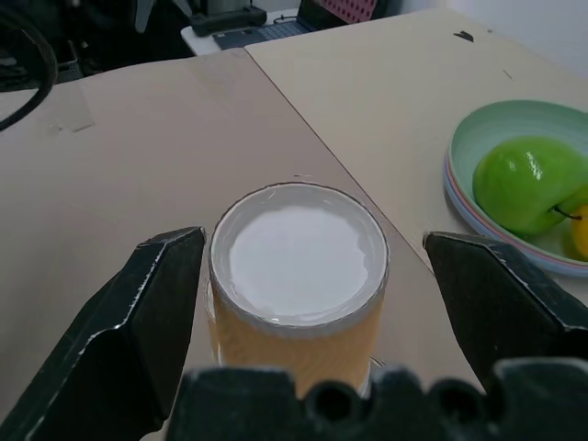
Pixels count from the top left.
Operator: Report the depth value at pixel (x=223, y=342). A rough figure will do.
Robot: approx. 0.11 metres
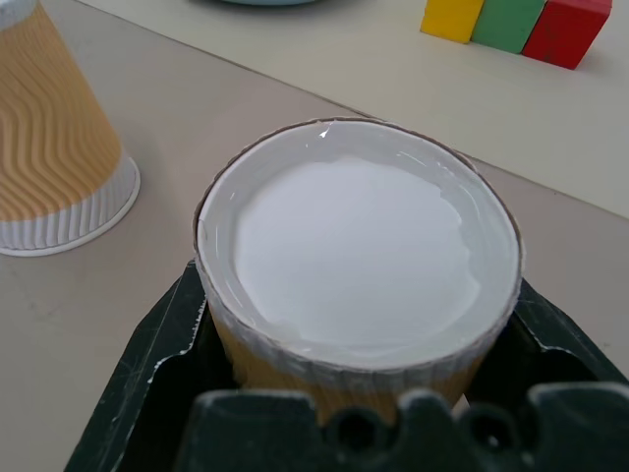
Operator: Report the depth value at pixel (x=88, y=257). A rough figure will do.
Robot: approx. 0.16 metres
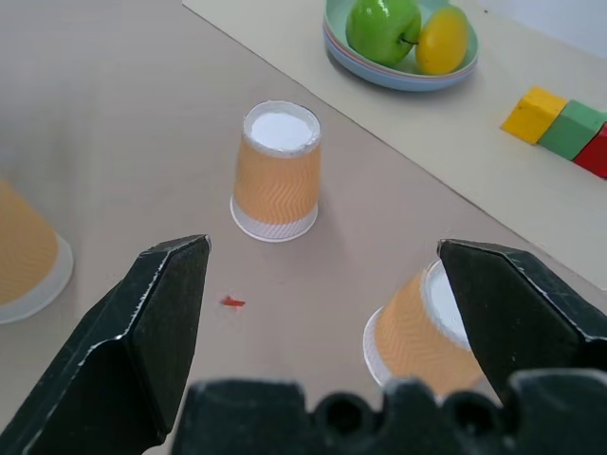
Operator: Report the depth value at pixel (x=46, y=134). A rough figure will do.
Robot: approx. 0.33 metres
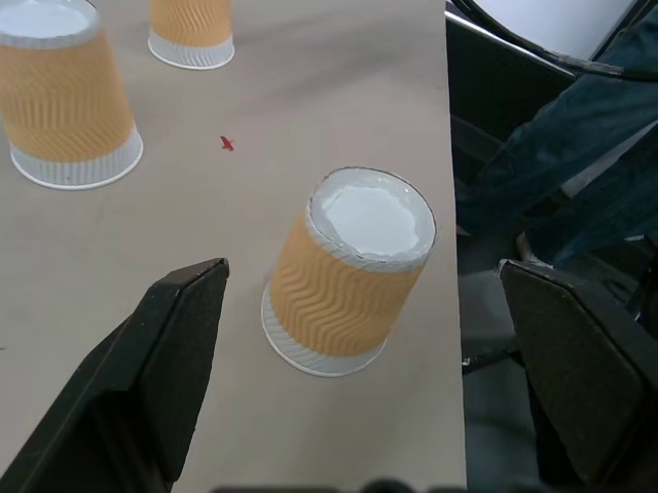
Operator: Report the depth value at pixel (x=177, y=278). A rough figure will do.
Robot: approx. 0.08 metres
